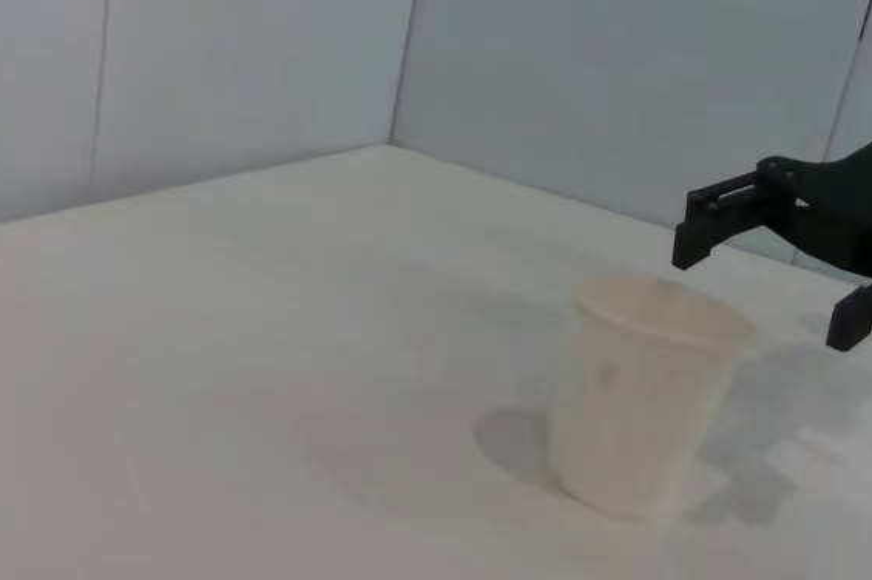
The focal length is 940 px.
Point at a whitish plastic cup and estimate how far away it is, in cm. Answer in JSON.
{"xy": [655, 352], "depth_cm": 34.6}
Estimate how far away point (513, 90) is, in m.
0.882
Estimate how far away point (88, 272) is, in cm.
49.1
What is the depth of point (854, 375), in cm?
59.1
